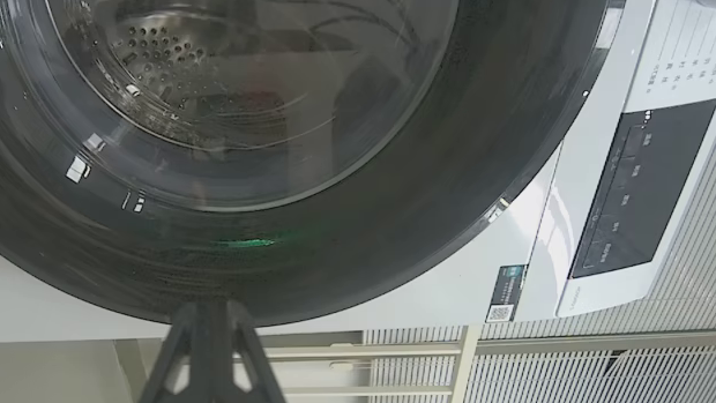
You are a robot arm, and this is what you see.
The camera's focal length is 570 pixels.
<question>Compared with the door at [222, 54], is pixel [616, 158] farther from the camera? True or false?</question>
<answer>True</answer>
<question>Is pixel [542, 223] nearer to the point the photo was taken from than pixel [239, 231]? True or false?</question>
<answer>False</answer>
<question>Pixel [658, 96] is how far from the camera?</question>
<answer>18.4 inches from the camera.</answer>
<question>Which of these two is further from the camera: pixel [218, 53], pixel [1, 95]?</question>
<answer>Pixel [218, 53] is the more distant one.</answer>
